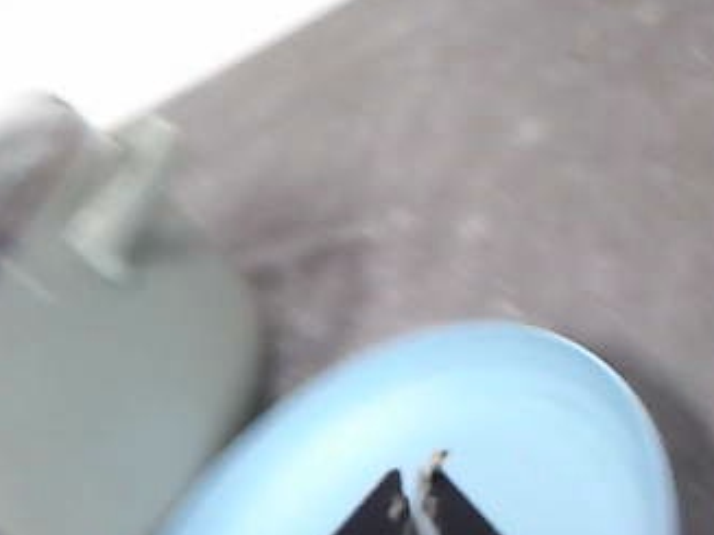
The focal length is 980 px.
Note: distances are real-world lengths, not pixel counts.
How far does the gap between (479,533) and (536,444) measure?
0.693 feet

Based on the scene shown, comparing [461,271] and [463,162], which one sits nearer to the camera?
[461,271]

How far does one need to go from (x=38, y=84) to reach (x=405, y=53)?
46.1cm

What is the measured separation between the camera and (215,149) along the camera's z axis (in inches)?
29.22

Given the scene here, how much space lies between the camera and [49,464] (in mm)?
340

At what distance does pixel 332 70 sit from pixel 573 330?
0.413 metres

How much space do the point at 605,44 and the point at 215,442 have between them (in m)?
0.279

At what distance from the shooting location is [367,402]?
1.210 ft

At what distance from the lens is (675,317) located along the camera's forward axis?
322 mm

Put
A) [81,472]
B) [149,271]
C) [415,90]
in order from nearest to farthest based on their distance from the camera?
[81,472] → [149,271] → [415,90]

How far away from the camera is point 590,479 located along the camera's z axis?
0.940 ft

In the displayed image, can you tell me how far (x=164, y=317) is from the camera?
37.8cm

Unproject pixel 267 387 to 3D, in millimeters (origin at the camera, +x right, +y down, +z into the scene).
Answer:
(-40, 55, 447)

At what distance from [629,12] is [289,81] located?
31.5 centimetres

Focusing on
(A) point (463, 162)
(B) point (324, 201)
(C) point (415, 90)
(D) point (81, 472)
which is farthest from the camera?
(C) point (415, 90)

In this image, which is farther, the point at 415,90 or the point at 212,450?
the point at 415,90

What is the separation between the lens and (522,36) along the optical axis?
562 millimetres

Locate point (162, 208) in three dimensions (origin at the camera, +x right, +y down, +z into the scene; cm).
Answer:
(-7.6, -2.3, 39.5)

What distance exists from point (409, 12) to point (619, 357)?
443 mm

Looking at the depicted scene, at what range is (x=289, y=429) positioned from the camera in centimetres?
37.4

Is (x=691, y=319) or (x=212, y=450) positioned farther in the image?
(x=212, y=450)

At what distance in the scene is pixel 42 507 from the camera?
34.0cm

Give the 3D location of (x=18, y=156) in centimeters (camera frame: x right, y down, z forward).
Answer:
(-15.3, -5.0, 45.9)
